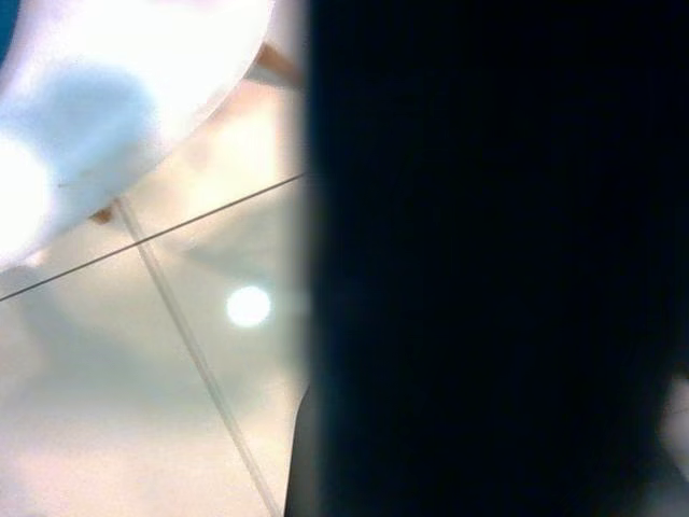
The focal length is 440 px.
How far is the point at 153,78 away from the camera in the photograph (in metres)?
0.164

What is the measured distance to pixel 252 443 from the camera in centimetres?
65.6

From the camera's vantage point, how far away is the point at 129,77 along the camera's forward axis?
0.151 m

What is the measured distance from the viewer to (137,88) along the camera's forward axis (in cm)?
15.2

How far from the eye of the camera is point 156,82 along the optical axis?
0.177m

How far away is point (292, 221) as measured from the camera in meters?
0.580

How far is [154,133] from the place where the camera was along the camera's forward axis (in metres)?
0.171

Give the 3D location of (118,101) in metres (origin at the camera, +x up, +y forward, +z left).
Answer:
(0.054, 0.151, 0.080)

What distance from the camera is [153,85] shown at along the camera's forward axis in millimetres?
160

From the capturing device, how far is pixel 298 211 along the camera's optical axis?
0.577 m
